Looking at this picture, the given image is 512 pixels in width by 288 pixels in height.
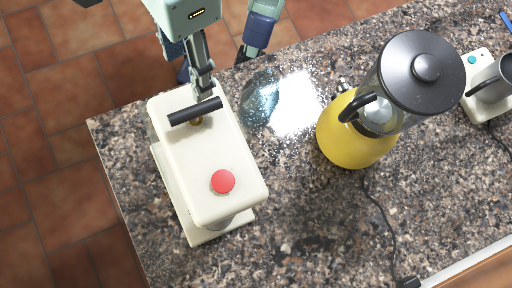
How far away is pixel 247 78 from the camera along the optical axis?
109.2 centimetres

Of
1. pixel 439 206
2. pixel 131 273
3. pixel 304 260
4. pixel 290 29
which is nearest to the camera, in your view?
pixel 304 260

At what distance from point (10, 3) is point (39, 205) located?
90.8cm

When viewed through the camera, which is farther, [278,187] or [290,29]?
[290,29]

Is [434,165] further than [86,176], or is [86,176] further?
[86,176]

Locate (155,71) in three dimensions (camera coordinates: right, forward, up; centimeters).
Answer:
(-44.0, 203.2, 31.7)

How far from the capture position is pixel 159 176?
1.006m

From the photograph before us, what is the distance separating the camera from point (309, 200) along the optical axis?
1.034 meters

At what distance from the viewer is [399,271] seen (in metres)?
1.018

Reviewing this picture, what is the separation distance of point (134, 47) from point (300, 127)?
122.6cm

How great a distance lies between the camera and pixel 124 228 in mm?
1843

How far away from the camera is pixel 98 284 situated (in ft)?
5.832

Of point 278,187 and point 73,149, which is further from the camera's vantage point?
point 73,149

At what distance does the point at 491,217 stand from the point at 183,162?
778 mm

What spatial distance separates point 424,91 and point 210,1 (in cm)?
42.4

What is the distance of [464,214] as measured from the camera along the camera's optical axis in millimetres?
1072

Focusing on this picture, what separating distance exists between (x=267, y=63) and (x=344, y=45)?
202 millimetres

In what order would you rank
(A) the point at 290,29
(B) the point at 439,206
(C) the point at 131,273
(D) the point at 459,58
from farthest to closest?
(A) the point at 290,29 > (C) the point at 131,273 > (B) the point at 439,206 > (D) the point at 459,58

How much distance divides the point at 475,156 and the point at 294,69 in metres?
0.482

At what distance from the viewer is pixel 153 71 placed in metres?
2.031

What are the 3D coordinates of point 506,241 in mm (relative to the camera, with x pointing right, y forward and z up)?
(554, 1026, -216)

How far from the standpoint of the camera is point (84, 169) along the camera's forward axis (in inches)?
74.16

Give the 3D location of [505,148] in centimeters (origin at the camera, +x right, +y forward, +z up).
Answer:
(60.6, 112.7, -1.1)
